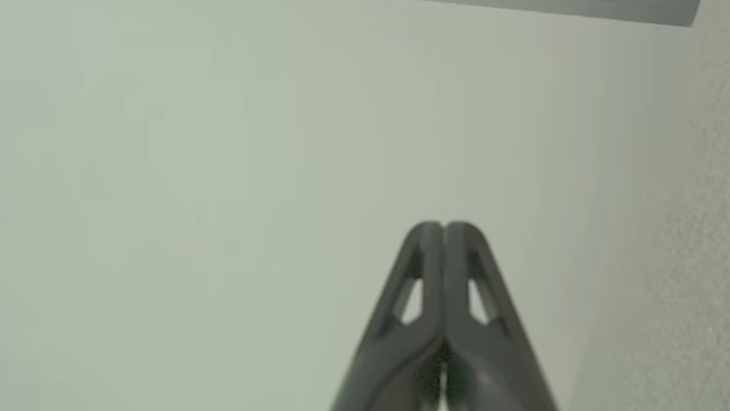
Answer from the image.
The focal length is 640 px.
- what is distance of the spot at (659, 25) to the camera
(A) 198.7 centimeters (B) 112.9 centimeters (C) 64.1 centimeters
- (C) 64.1 centimeters
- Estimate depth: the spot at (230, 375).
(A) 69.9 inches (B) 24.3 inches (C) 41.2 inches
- (C) 41.2 inches
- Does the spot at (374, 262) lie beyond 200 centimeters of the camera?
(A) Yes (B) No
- (B) No
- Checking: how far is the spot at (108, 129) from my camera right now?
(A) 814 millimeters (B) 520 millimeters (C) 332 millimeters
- (A) 814 millimeters
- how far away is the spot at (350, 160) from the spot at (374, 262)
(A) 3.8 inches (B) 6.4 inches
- (B) 6.4 inches
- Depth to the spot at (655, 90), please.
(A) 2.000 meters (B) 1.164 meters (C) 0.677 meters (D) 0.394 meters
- (C) 0.677 meters
